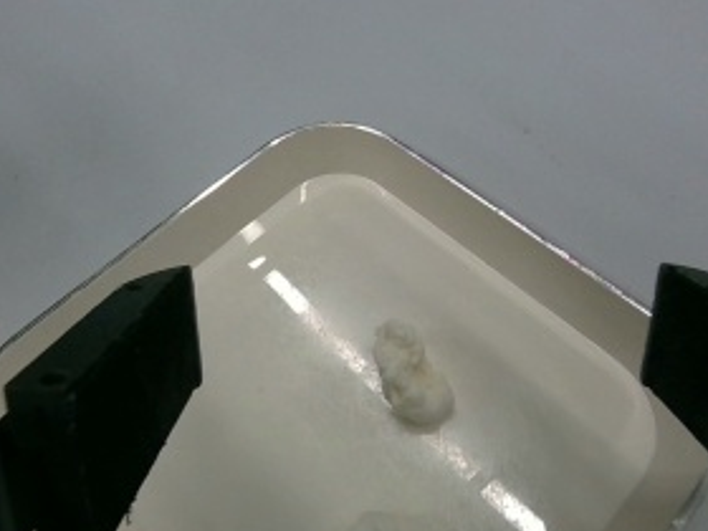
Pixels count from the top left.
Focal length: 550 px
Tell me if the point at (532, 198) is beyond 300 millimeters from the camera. no
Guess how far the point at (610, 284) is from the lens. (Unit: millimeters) about 137 millimeters
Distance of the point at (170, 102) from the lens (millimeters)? about 224 millimeters
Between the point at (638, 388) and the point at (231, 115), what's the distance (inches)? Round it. about 7 inches
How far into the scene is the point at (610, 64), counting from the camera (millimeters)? about 202 millimeters
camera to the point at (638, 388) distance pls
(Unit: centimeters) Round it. about 14 centimeters
